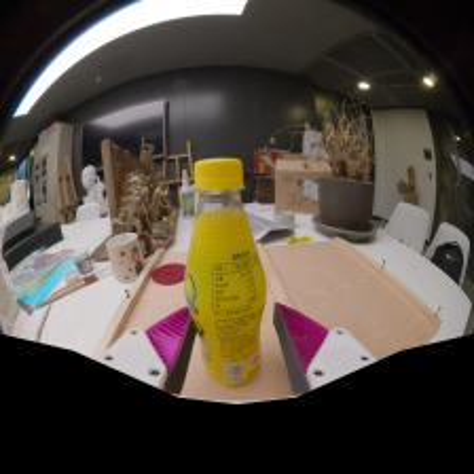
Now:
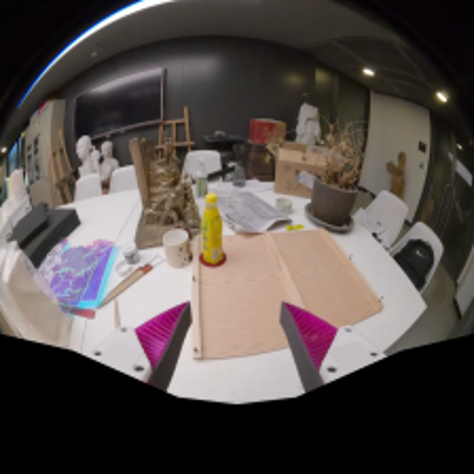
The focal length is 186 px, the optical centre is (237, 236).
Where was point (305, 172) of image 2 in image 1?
[309, 181]
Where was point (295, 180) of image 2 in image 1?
[298, 194]
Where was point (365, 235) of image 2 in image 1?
[392, 243]
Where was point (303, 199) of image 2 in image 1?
[311, 215]
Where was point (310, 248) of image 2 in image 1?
[321, 261]
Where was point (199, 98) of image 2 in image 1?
[202, 132]
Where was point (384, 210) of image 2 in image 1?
[404, 224]
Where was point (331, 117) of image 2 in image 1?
hidden
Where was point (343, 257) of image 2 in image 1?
[373, 266]
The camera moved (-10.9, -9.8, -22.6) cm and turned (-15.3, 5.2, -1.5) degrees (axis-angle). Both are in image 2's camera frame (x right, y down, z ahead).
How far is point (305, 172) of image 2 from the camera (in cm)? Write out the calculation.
Match in image 1: (309, 181)
Lens distortion: too large to triangulate
Depth ≈ 98.5 cm
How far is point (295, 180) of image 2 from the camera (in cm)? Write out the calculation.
Match in image 1: (298, 194)
Lens distortion: small
Corrected for the turn = (298, 194) rotated by (15.3, -5.2, 1.5) degrees = (287, 141)
Shift in y = 141 − 180 = -39 px
Pixels from centre = 141 − 236 = -95 px
Depth = (focal length × move down − pixels from centre × move ahead) ÷ shift = (186 × (-9.8) − (-95) × (-22.6)) ÷ (-39) = (-1822.8 − 2147) ÷ (-39) = -3969.8 ÷ (-39) = 101.8 cm
